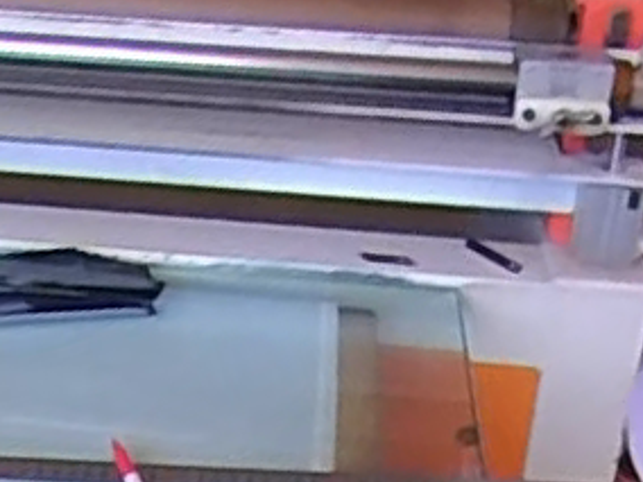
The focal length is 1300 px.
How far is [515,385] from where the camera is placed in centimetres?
110.2

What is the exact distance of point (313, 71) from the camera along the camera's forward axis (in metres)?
1.073

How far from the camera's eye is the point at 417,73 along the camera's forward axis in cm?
107.6

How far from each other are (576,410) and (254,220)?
32.5 centimetres

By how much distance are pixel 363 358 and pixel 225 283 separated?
0.131 meters

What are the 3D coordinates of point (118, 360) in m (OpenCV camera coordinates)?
(-0.163, 0.096, 1.030)

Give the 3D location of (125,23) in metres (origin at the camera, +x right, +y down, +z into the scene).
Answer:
(-0.159, -0.176, 1.055)

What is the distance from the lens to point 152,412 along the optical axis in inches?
42.25

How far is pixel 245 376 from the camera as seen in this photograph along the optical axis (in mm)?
1073

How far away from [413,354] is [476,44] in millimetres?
261

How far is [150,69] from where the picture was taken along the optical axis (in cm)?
105.9

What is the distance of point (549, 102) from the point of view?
1043 mm

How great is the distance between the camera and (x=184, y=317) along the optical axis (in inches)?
40.30

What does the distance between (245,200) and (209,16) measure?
18.3 cm

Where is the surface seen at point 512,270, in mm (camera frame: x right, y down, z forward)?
(162, 26, 1121)

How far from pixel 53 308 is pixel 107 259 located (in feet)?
0.351

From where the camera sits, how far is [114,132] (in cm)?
106.3

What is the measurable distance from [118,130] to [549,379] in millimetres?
417
